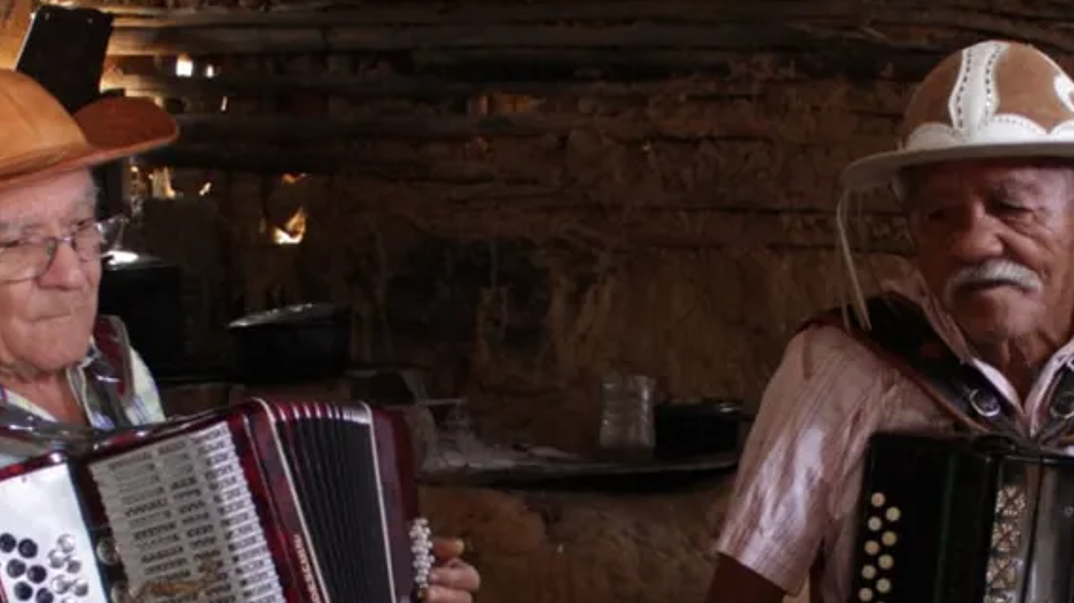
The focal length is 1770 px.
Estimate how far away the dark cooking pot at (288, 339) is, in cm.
455.9
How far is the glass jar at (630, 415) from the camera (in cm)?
489.5
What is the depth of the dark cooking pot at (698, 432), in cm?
455.5
